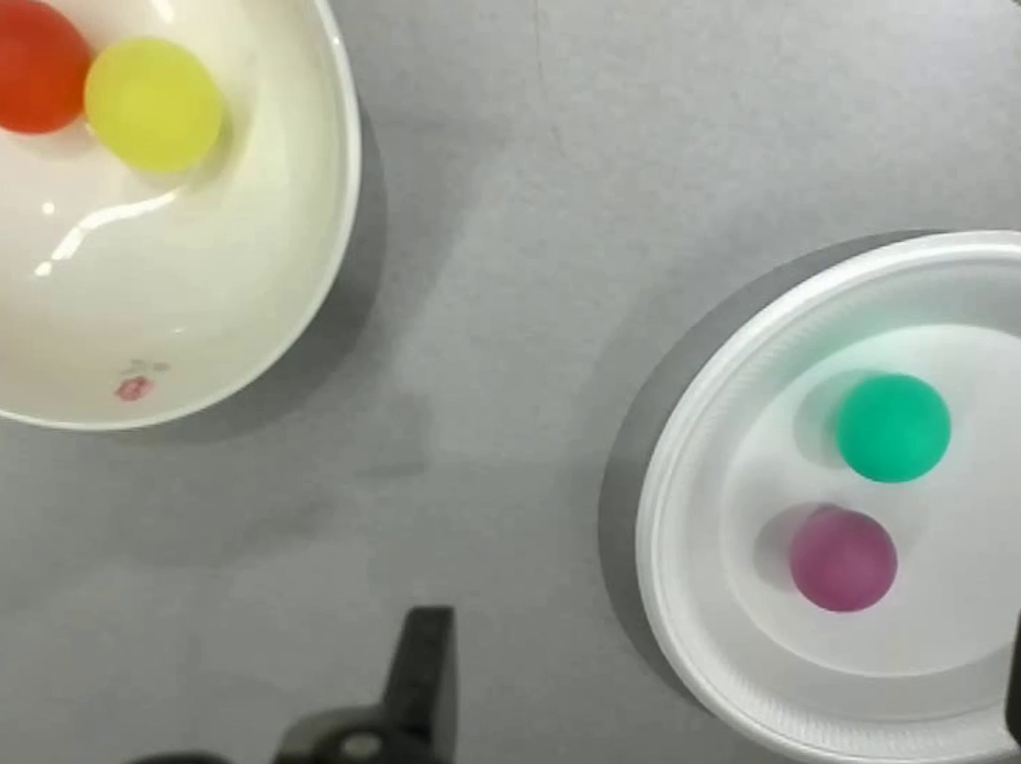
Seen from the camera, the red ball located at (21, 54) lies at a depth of 300mm.
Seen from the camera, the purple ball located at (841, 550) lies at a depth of 378mm.
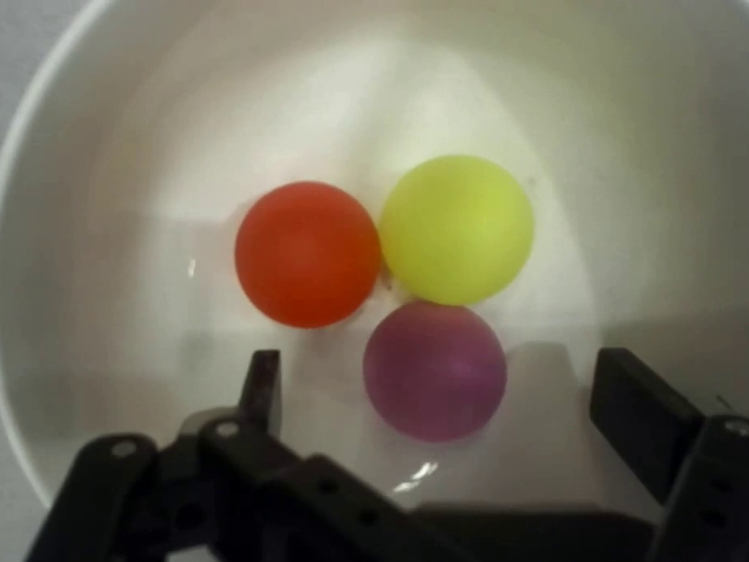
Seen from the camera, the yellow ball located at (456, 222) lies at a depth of 143mm.
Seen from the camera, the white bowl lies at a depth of 131mm.
